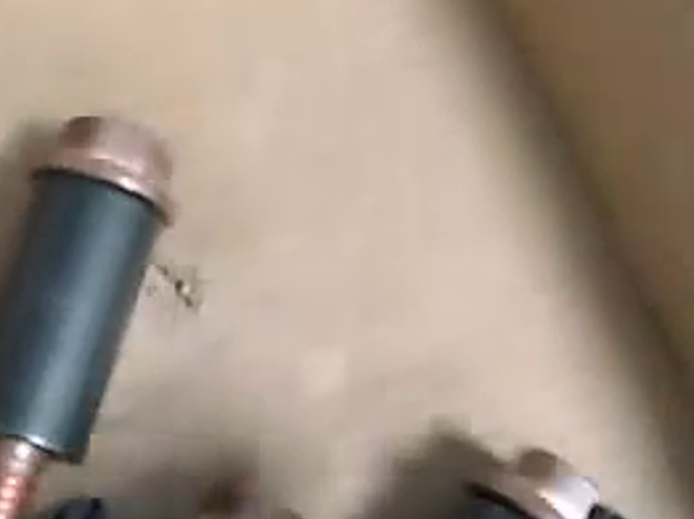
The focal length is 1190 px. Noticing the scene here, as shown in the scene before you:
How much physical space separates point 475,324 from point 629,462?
0.095 feet

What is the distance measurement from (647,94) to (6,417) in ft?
0.315

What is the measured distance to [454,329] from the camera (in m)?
0.177

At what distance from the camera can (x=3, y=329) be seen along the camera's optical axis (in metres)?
0.148

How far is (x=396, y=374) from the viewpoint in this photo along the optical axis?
173mm

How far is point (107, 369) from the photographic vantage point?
0.153m

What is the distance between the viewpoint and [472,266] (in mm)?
180

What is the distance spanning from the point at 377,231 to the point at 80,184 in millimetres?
47

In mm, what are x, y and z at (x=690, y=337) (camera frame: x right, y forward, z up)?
(48, 176, -11)

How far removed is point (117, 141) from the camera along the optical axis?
0.513 ft

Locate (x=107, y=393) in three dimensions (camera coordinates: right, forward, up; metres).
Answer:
(-0.033, 0.163, -0.019)

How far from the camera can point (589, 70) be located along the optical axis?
0.586 feet

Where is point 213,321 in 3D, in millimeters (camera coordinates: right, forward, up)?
(-19, 169, -9)

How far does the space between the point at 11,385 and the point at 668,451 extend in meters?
0.094

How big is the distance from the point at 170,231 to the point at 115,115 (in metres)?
0.020

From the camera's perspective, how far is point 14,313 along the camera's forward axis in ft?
0.487

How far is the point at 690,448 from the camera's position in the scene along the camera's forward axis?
7.00 inches

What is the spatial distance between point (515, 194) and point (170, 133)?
0.173ft
